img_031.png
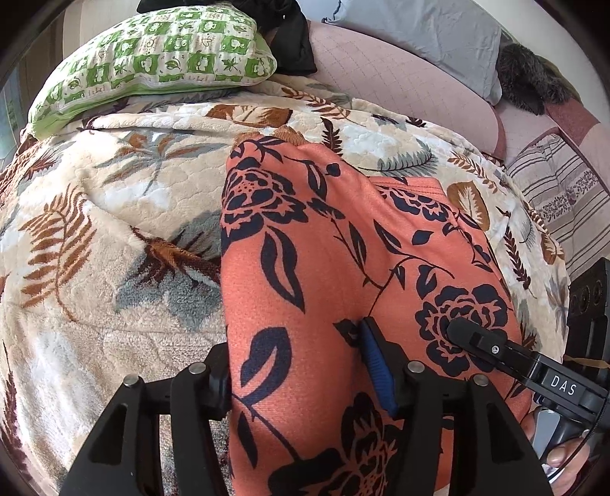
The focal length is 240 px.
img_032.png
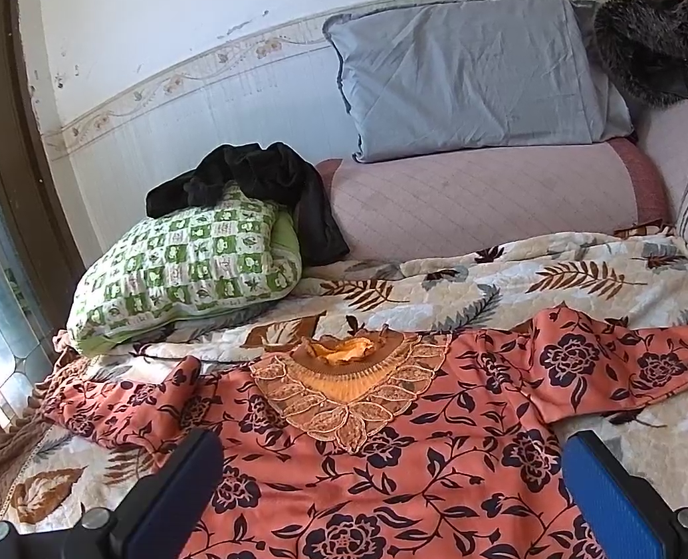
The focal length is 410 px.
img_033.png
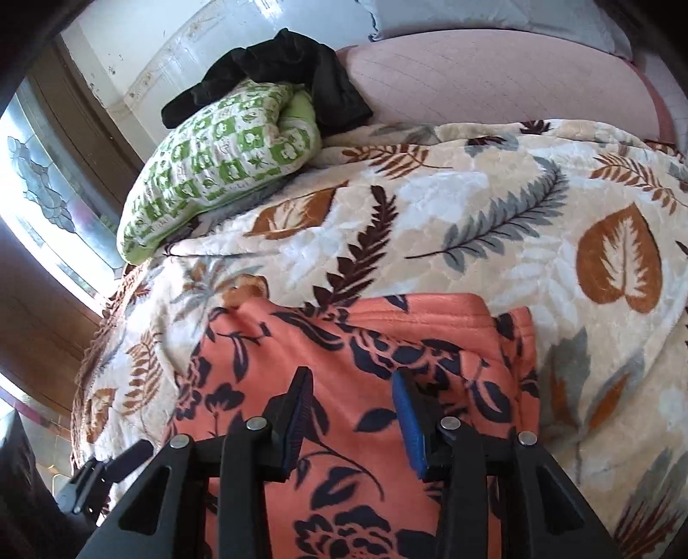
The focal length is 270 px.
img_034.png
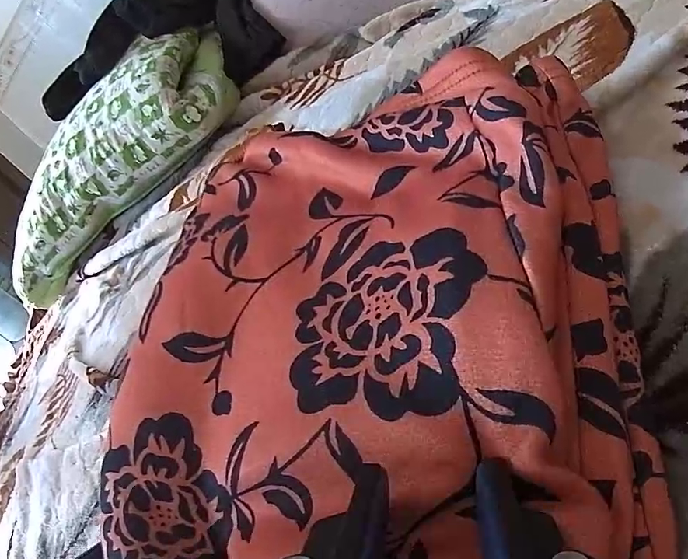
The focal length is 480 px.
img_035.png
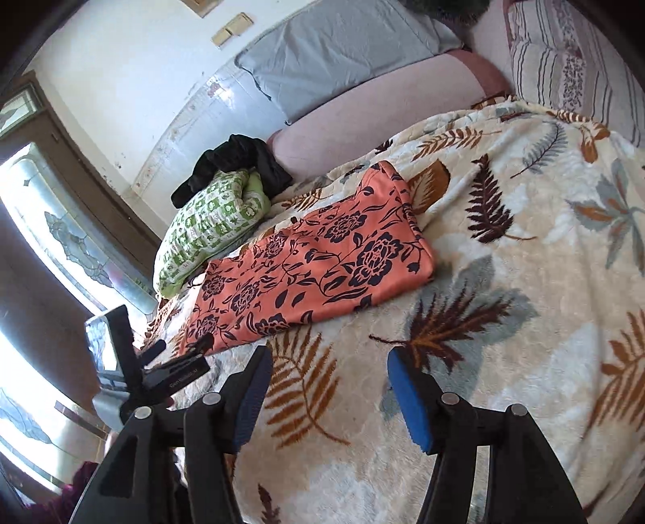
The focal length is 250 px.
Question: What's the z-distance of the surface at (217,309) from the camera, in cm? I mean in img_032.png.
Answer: 72.5

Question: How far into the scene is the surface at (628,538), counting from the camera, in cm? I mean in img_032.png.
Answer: 5.9

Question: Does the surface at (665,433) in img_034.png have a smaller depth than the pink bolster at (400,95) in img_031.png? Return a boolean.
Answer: true

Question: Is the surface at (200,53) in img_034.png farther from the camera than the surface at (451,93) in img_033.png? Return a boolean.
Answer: true

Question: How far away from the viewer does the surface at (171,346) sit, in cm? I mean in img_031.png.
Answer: 12.1

